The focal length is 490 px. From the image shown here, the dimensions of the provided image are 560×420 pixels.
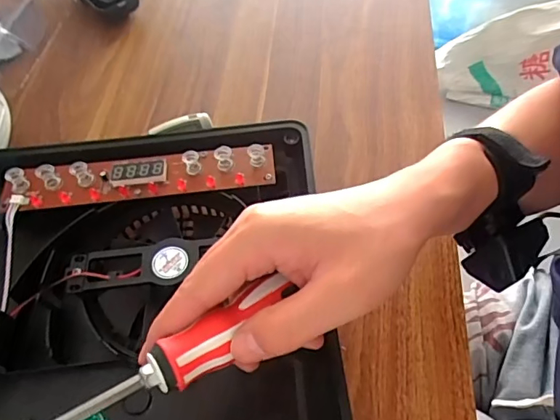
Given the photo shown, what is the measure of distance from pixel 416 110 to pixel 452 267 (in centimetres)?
18.1

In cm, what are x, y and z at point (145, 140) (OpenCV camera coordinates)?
(-11.1, -5.8, 40.9)

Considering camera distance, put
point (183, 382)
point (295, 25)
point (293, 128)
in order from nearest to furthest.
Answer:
point (183, 382) < point (293, 128) < point (295, 25)

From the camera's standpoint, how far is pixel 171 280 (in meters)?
0.344

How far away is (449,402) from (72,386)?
0.260m

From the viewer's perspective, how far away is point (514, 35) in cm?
143.8

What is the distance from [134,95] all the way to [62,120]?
7.5cm

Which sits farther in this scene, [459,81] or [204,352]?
[459,81]

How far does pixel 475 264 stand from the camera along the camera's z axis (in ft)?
0.998

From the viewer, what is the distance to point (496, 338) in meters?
0.458

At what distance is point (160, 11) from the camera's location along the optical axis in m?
0.608

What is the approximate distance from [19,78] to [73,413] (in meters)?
0.453

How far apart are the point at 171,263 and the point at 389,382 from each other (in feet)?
0.573

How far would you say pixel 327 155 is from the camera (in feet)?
1.462

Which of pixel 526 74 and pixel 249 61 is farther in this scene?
pixel 526 74

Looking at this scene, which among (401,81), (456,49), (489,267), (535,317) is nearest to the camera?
(489,267)

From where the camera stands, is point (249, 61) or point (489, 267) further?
point (249, 61)

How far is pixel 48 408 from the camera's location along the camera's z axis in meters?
0.335

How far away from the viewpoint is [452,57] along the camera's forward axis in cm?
150.1

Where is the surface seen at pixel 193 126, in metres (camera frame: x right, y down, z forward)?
(-0.080, -0.077, 0.454)

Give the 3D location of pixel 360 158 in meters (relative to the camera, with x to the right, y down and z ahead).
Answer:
(0.075, -0.048, 0.448)

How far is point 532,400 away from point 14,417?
0.394m

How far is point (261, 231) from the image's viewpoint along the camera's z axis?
227 millimetres
